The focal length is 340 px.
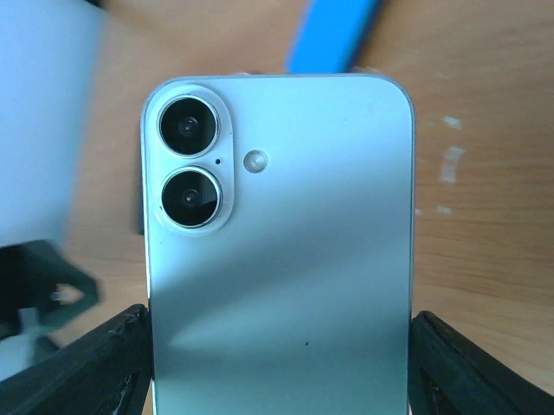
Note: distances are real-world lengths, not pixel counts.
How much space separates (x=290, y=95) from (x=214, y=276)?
4.8 centimetres

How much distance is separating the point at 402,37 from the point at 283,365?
0.211m

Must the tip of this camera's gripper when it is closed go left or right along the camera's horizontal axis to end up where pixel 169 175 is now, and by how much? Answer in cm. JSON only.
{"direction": "left", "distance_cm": 2.6}

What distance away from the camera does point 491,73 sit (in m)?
0.175

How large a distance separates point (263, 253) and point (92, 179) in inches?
23.70

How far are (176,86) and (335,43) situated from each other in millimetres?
183

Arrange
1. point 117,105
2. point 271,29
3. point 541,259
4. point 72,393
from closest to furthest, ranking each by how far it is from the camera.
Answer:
point 72,393 < point 541,259 < point 271,29 < point 117,105

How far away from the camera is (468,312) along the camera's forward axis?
0.543ft

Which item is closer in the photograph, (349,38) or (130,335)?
(130,335)

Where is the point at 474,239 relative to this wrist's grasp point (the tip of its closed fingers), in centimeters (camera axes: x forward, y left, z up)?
(7.3, -9.8, 1.6)

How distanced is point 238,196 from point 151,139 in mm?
24

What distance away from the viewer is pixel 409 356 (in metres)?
0.093

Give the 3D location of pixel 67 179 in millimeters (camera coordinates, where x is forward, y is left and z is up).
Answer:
(712, 443, 56)

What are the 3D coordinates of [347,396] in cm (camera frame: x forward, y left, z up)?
(8.6, -1.8, -4.9)

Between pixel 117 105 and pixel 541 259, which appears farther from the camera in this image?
pixel 117 105

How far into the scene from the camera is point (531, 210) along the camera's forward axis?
15.4 centimetres

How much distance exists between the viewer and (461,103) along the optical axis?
183mm

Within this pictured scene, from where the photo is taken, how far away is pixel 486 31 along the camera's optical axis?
18.0 centimetres

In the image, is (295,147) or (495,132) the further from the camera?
(495,132)

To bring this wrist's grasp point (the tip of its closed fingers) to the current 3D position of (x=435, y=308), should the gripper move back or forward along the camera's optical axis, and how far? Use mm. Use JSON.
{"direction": "forward", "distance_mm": 80}

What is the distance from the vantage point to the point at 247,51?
32.8 cm

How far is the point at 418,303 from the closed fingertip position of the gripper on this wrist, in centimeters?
11.7

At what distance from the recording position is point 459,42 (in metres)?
0.189

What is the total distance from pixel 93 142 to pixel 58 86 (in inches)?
7.70

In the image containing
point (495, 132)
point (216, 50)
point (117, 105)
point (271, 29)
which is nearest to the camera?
point (495, 132)

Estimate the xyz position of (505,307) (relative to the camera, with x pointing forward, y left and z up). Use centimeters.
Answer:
(15.5, -10.6, -4.7)

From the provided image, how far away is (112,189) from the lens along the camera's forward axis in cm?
51.7
